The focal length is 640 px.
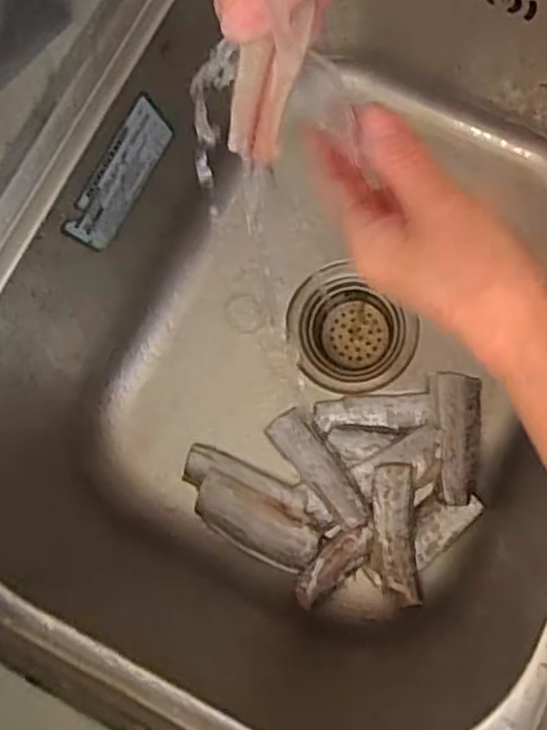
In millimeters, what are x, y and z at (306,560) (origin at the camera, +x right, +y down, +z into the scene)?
(28, 142, 502)

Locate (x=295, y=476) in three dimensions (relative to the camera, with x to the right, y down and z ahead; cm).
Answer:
(2.1, 8.4, 52.8)

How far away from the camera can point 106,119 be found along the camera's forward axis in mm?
382

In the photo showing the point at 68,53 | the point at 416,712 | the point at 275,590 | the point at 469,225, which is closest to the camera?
the point at 469,225

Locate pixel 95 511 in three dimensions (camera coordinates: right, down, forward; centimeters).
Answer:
(-11.9, 9.7, 48.2)

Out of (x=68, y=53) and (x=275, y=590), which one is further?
(x=275, y=590)

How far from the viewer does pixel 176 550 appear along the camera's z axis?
0.50m

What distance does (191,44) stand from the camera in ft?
1.34

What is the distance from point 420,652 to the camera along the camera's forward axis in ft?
1.54

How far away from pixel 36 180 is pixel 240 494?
0.878 ft

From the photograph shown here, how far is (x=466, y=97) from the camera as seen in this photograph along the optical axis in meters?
0.49

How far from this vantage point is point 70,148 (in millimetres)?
375

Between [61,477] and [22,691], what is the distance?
0.549 feet

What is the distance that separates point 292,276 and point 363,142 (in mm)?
298

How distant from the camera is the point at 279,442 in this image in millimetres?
526

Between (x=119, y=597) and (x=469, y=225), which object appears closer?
(x=469, y=225)

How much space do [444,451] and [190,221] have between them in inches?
10.59

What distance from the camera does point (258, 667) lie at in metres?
0.46

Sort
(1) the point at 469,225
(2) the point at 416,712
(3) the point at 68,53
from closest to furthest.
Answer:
1. (1) the point at 469,225
2. (3) the point at 68,53
3. (2) the point at 416,712

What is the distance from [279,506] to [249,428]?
7.0 centimetres

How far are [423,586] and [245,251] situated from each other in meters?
0.30

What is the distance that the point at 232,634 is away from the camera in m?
0.47
